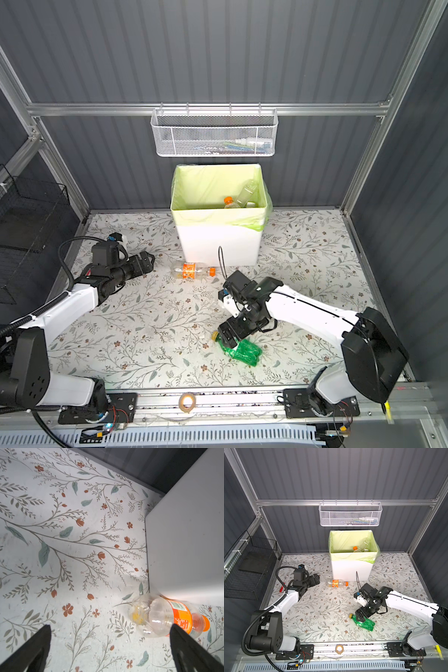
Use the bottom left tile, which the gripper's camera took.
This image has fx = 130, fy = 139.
Before approaching the bin near (221, 544), the arm must first move 0.13 m right and 0.04 m up.
The bin near (221, 544) is at a depth of 0.15 m.
